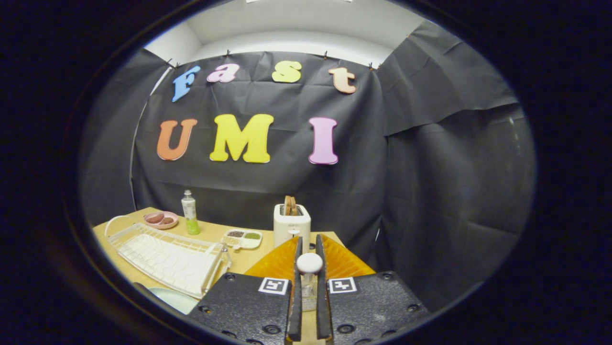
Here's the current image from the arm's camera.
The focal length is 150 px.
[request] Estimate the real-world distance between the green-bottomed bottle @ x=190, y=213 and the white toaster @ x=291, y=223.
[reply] 17 inches
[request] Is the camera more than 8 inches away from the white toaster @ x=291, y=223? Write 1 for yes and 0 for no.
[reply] 1
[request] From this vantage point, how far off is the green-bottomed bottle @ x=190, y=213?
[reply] 18 inches
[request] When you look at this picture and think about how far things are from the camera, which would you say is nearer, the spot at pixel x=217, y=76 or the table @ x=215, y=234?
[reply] the table @ x=215, y=234
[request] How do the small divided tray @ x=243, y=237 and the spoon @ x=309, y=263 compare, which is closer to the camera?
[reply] the spoon
